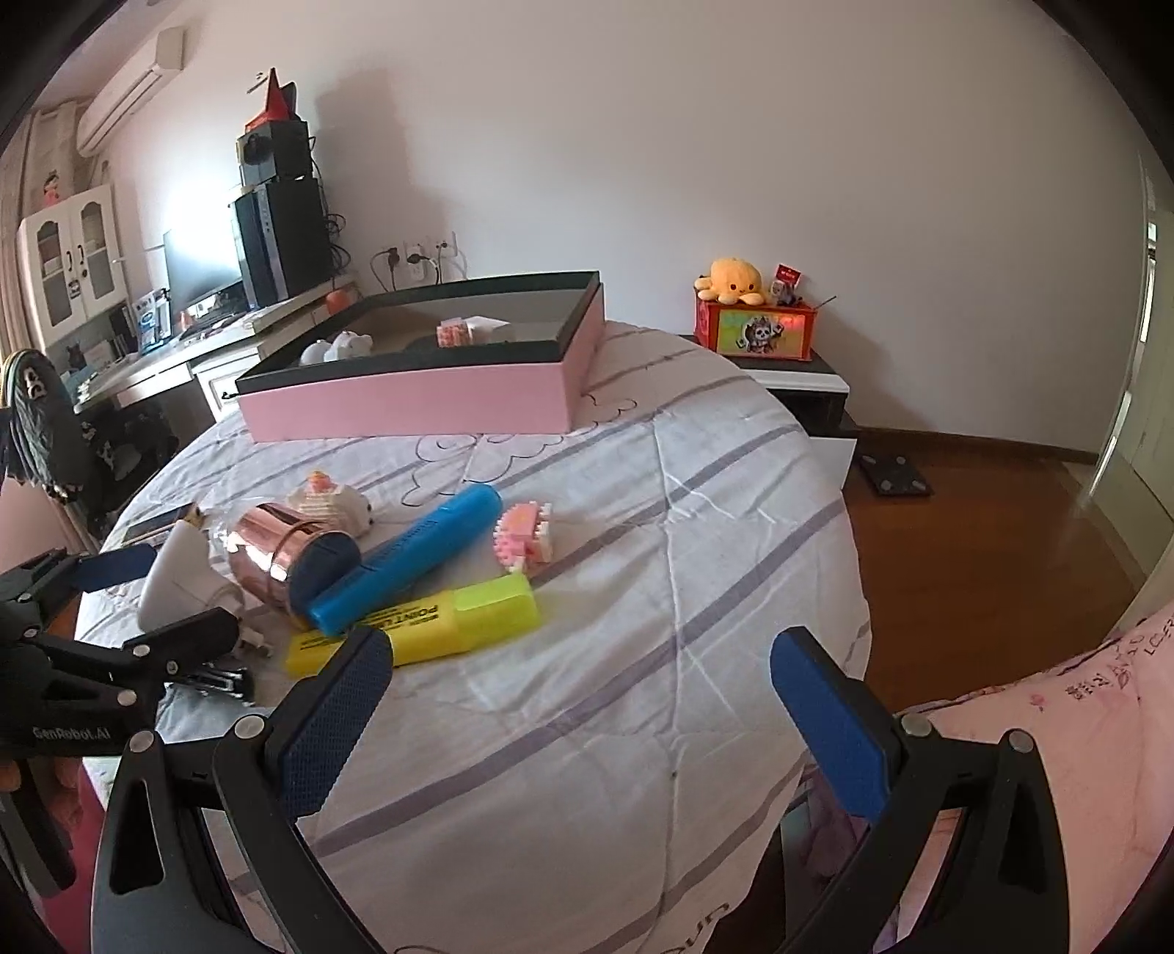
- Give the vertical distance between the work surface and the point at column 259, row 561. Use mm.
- ~31 mm
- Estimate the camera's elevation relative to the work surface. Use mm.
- ~134 mm
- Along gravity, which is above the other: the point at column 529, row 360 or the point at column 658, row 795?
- The point at column 529, row 360
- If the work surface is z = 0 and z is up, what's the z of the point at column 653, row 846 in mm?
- ~0 mm
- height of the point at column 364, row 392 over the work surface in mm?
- ~32 mm
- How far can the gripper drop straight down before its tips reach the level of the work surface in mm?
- ~25 mm
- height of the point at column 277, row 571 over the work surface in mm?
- ~31 mm
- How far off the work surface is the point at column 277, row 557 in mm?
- ~34 mm
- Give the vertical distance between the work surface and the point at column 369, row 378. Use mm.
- ~42 mm
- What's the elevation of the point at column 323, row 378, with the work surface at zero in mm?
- ~45 mm
